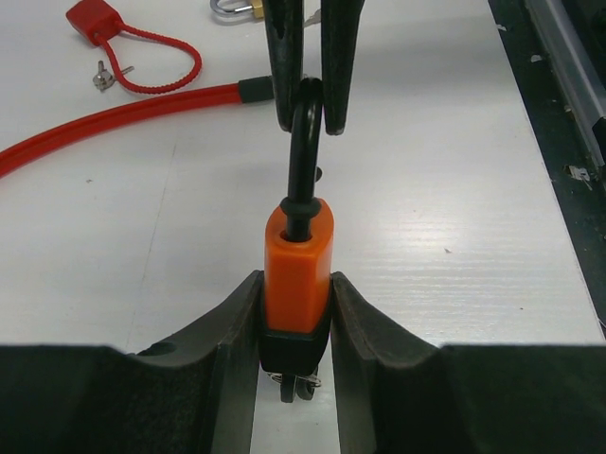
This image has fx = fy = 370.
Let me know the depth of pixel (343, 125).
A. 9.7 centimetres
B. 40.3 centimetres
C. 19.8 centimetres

A

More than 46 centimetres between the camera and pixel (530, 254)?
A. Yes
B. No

B

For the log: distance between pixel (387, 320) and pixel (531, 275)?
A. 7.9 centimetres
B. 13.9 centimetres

B

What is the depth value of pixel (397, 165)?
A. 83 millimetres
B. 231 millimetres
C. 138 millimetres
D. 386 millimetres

B

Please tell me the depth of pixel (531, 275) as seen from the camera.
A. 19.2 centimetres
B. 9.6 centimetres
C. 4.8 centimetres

A

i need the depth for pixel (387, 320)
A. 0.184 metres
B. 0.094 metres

B

